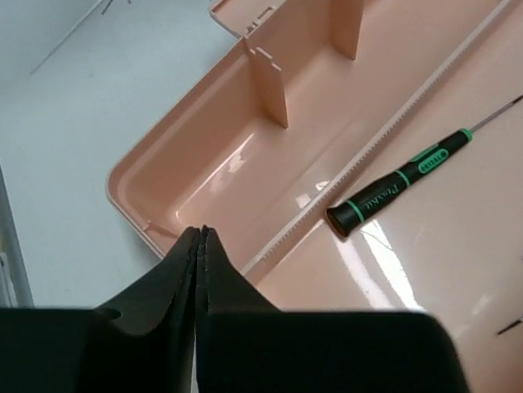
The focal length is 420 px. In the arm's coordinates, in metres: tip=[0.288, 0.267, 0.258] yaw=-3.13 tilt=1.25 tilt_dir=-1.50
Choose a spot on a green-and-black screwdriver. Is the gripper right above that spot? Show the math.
Green-and-black screwdriver: pixel (401, 183)
Going straight down, the gripper lands at: (258, 303)
Offset right in the picture: about 0.097 m
Offset up in the picture: about 0.055 m
Picture right, in the arm's axes = (cos(yaw), sin(yaw)) = (cos(-3.13), sin(-3.13)) = (-1.000, -0.012)
Picture up, in the arm's axes = (-sin(yaw), cos(yaw)) = (0.012, -1.000)
Move = offset right * picture right + offset up * picture up = 0.097 * (-1.000, -0.012) + 0.055 * (0.012, -1.000) = (-0.096, -0.056) m
Target = tip + move = (0.288, 0.267) + (-0.096, -0.056) = (0.192, 0.211) m
Distance to move = sqrt((-0.096)^2 + (-0.056)^2) = 0.111 m
Lined up (within 0.02 m)? 0.111 >= 0.02, so no
